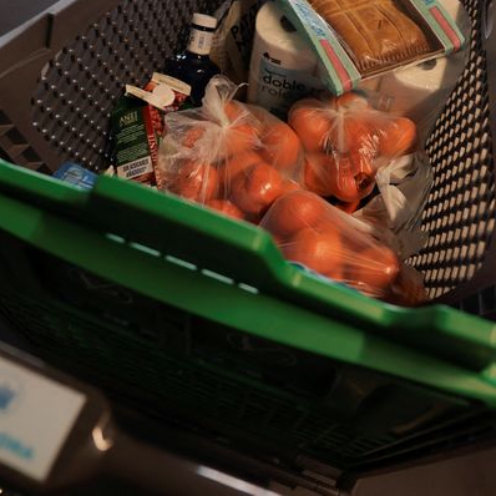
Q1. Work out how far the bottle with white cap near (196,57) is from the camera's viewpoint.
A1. about 1.130 meters

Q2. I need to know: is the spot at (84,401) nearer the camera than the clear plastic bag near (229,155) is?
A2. yes

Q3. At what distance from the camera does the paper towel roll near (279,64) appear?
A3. about 1.019 meters

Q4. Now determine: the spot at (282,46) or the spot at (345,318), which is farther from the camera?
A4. the spot at (282,46)

